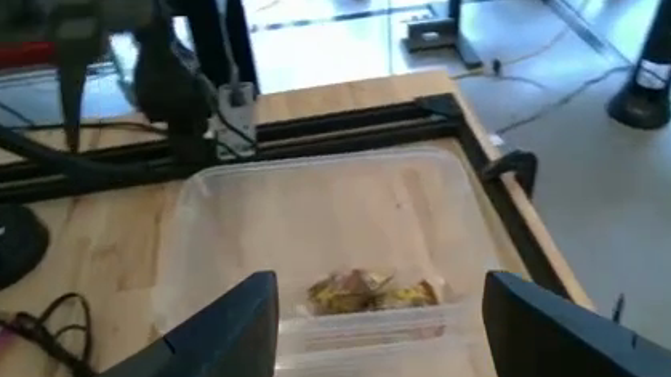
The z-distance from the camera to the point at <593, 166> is 1926 mm.
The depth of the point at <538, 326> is 82 mm.
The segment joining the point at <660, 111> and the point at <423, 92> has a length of 1710 mm.
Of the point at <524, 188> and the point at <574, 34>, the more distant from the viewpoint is the point at <574, 34>.
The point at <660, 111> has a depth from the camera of 2067 mm.
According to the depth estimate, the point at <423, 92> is 823 mm from the camera.
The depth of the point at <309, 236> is 586 mm.
